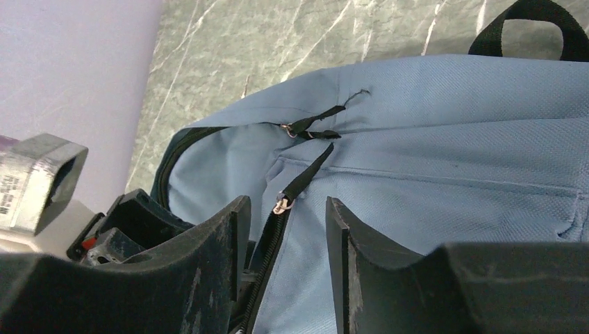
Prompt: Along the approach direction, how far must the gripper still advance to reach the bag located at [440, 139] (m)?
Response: 0.046 m

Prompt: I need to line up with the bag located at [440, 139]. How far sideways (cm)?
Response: right: 8.9 cm

